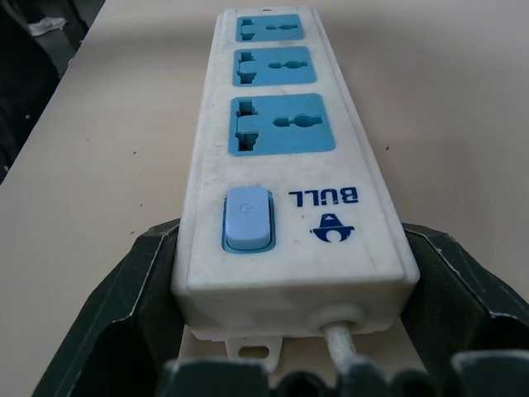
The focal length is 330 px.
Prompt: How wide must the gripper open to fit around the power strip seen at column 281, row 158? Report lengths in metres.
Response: About 0.058 m across.

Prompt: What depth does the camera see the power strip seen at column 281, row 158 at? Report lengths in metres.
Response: About 0.094 m.

